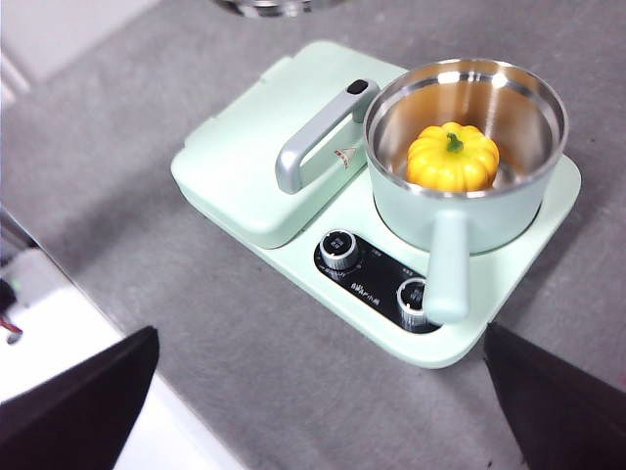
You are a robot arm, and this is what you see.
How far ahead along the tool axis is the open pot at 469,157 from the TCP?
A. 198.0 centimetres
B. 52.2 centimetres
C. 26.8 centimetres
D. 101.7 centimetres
C
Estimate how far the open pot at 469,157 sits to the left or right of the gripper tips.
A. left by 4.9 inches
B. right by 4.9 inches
B
